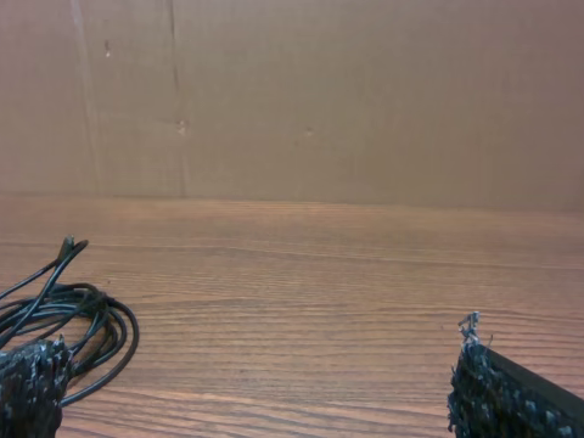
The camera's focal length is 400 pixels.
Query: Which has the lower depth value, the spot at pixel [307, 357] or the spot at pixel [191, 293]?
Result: The spot at pixel [307, 357] is closer to the camera.
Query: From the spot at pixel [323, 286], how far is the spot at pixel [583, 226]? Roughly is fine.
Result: 0.42 meters or so.
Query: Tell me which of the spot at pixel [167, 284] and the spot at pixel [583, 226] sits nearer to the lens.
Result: The spot at pixel [167, 284] is closer.
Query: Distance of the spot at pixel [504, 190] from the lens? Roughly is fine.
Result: Estimated at 0.62 meters.
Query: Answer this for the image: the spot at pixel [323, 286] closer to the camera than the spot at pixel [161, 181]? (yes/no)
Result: yes
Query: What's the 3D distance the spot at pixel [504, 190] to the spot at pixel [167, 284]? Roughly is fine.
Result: It's about 0.51 meters.
